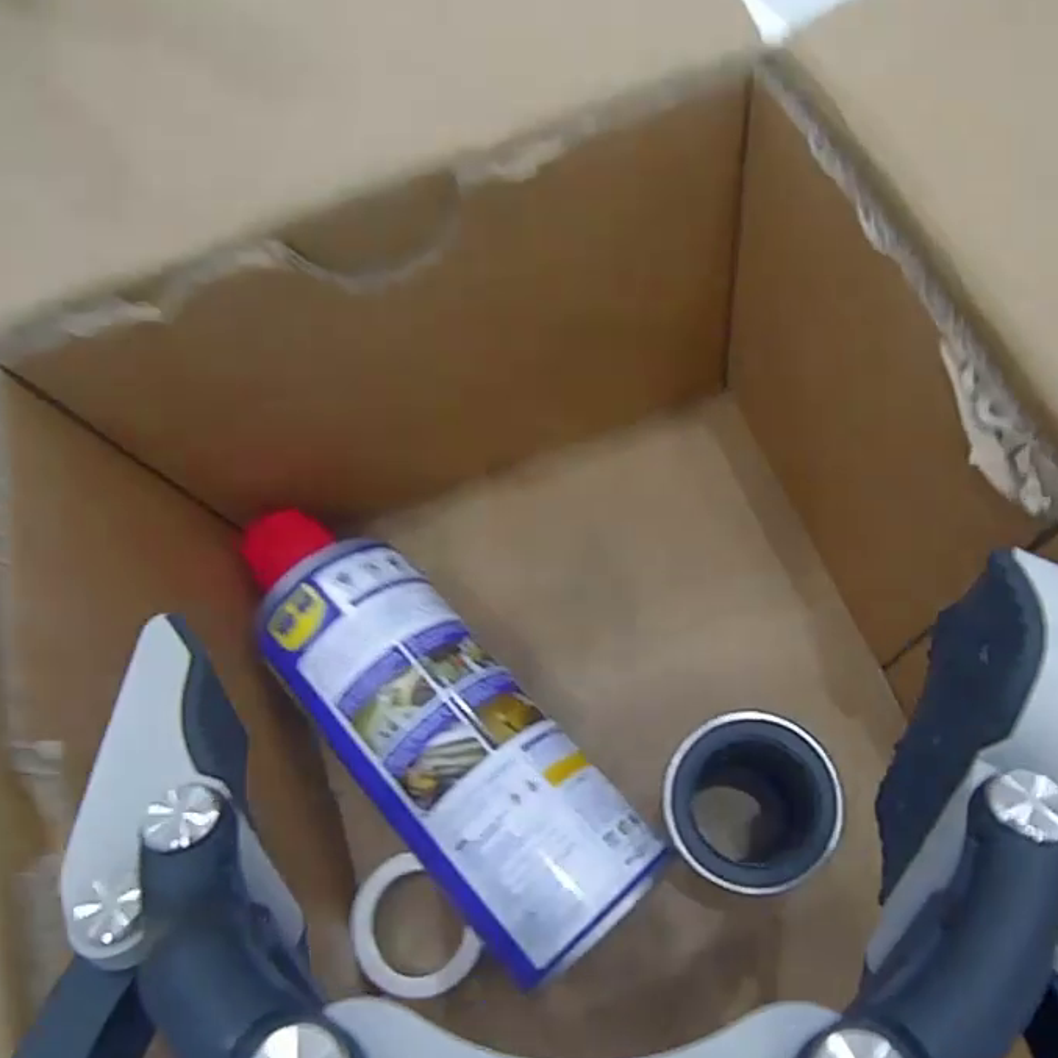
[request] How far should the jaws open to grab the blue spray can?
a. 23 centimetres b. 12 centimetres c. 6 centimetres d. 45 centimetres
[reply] c
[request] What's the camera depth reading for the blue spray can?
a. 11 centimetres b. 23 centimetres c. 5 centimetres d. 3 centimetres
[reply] b
